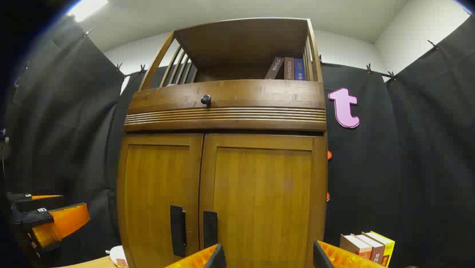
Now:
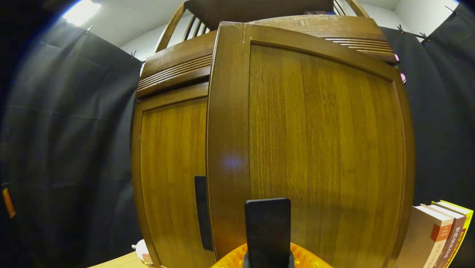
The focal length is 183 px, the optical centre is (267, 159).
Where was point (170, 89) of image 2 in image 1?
[154, 132]
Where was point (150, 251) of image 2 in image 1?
[127, 257]
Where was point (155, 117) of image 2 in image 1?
[139, 152]
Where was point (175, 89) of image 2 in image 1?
[158, 133]
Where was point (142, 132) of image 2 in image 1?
[127, 162]
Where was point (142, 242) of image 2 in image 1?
[118, 248]
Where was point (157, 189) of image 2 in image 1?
[138, 208]
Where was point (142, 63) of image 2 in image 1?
[126, 78]
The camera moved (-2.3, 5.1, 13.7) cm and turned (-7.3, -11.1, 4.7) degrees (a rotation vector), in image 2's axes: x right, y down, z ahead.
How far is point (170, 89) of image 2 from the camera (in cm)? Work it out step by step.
Match in image 1: (154, 132)
Lens distortion: too large to triangulate
Estimated depth ≈ 33.3 cm
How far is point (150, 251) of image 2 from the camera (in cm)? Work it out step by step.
Match in image 1: (127, 257)
Lens distortion: too large to triangulate
Estimated depth ≈ 37.1 cm
